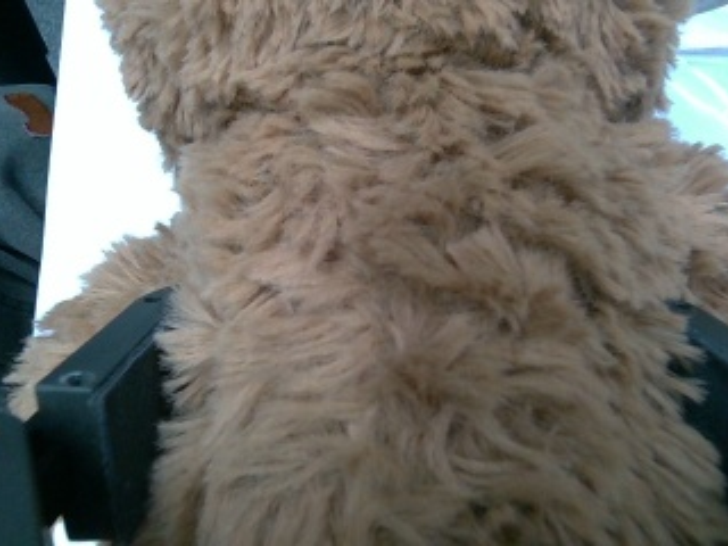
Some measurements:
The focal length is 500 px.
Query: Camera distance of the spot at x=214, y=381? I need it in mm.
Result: Around 71 millimeters.
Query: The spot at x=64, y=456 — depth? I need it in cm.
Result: About 6.4 centimeters.
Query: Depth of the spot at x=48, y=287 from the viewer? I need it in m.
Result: It's about 0.175 meters away.
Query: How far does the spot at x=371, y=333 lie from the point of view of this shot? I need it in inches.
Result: I'd estimate 2.7 inches.
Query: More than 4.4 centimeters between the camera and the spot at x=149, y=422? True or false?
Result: True.
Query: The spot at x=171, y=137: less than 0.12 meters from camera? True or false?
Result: True.
